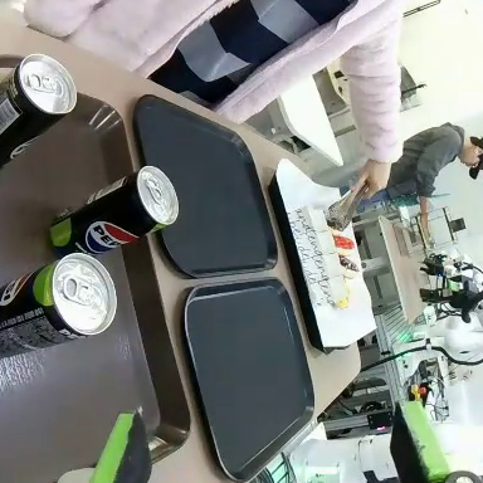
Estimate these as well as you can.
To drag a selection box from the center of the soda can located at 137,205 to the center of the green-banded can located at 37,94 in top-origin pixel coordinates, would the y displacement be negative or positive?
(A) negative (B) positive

A

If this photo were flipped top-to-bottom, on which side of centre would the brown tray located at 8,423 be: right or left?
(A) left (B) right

A

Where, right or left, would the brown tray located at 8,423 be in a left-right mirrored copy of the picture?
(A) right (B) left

A

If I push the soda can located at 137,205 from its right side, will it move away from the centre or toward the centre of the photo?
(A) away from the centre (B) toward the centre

A

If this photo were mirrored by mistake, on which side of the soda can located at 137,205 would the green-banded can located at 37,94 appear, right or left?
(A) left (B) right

B

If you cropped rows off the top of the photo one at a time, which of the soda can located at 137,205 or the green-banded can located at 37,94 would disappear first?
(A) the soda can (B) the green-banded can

B

